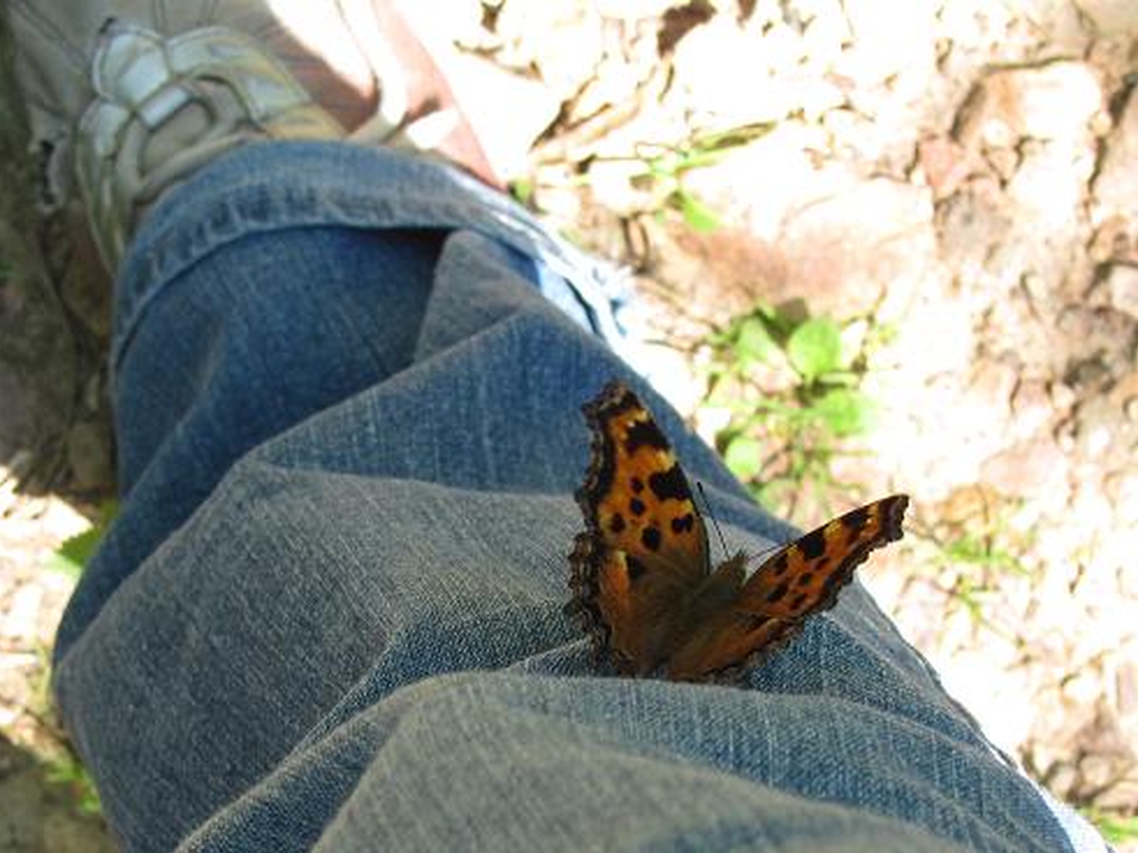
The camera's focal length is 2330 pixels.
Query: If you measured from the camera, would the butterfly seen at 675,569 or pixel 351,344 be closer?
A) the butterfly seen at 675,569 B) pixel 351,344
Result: A
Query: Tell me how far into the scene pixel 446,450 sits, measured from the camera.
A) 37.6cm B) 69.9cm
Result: A
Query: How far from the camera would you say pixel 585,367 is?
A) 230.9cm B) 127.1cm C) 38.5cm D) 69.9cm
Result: C
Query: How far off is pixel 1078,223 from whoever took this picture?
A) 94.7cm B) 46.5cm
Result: B
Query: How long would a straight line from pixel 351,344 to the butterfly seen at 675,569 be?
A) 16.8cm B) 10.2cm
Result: B
